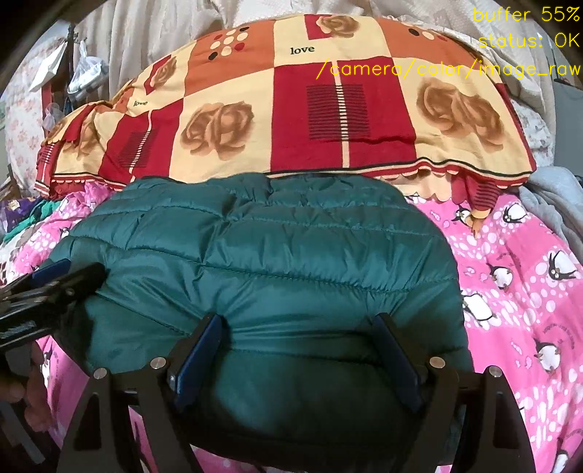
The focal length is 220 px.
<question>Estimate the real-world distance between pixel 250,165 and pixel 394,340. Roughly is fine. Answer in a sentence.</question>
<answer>A string stretched from pixel 250,165 to pixel 394,340 would measure 421 mm.</answer>
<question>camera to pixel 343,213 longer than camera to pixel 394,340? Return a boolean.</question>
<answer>True</answer>
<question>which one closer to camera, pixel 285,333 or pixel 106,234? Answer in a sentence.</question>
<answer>Out of pixel 285,333 and pixel 106,234, closest to the camera is pixel 285,333.</answer>
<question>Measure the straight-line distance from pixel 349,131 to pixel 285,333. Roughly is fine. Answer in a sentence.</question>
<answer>The distance separating pixel 349,131 and pixel 285,333 is roughly 393 mm.</answer>
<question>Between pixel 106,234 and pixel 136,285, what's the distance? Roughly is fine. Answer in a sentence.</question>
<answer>From pixel 106,234 to pixel 136,285 it is 86 mm.</answer>
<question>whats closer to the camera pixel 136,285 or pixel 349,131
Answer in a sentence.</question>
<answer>Looking at pixel 136,285 and pixel 349,131, what sits nearer the lens is pixel 136,285.</answer>
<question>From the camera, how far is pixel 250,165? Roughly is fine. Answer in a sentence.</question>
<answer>From the lens, pixel 250,165 is about 419 mm away.</answer>
